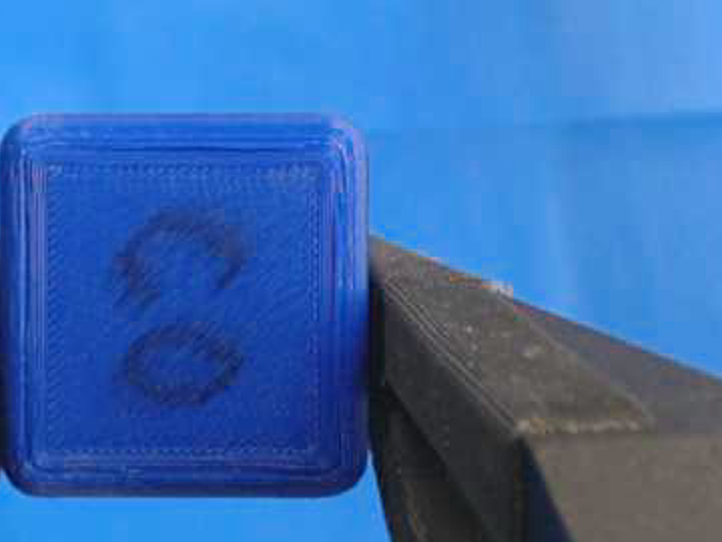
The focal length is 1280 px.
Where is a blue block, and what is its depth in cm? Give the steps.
Pixel: (185, 253)
Endpoints: (184, 117), (184, 494)
Size in pixels = 494 − 117 = 377 px
True size ≈ 3.9 cm
Depth = focal length × true size / size in pixels = 1280 × 3.9 / 377 = 13.2 cm
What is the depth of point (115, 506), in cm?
42.3
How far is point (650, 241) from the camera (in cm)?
43.0
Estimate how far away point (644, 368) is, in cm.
10.6
